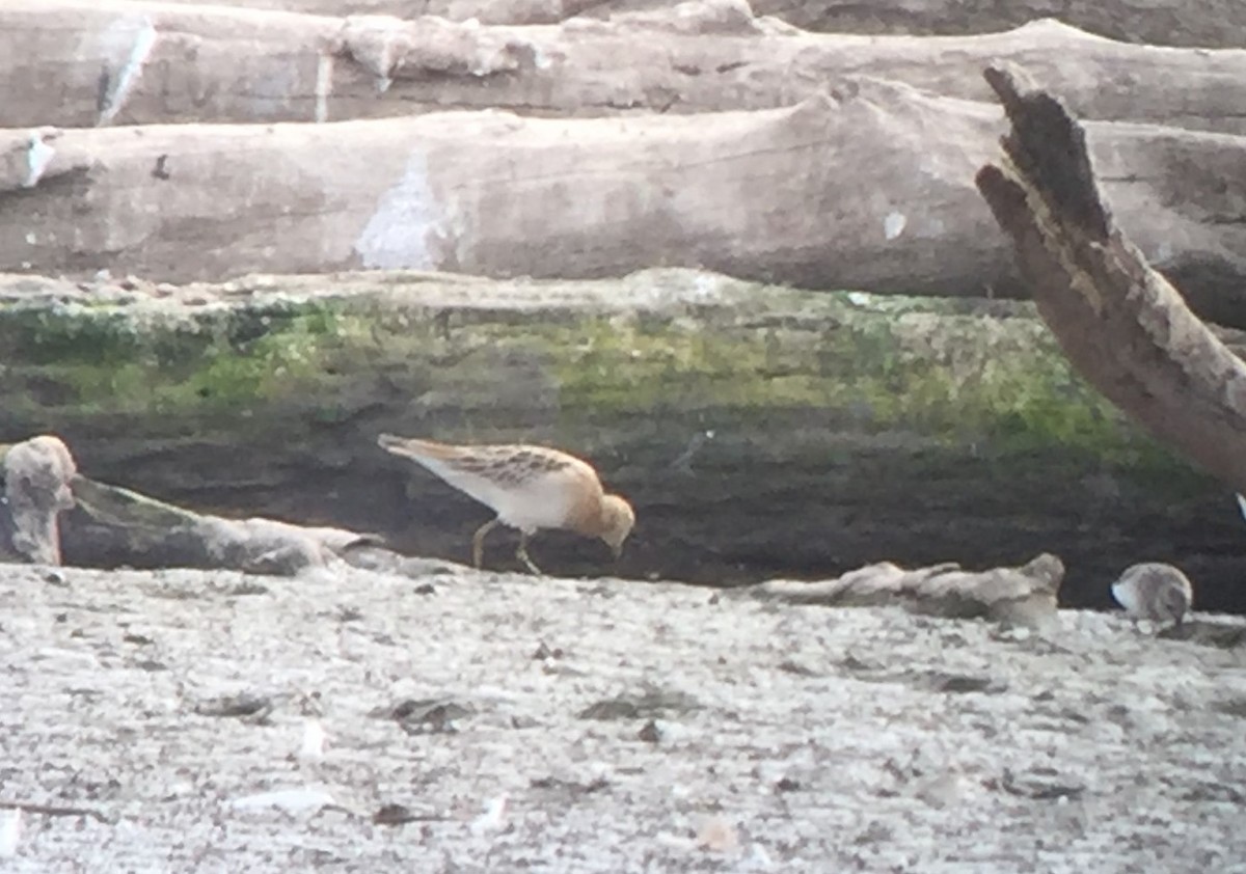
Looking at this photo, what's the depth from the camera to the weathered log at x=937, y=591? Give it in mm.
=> Close to 1659 millimetres.
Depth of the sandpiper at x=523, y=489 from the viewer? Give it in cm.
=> Somewhere near 171.0 centimetres.
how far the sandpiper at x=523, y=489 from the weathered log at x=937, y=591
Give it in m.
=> Best guess: 0.291 metres.
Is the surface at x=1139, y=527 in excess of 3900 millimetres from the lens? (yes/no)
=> no
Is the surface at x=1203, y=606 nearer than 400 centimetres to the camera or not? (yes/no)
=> yes
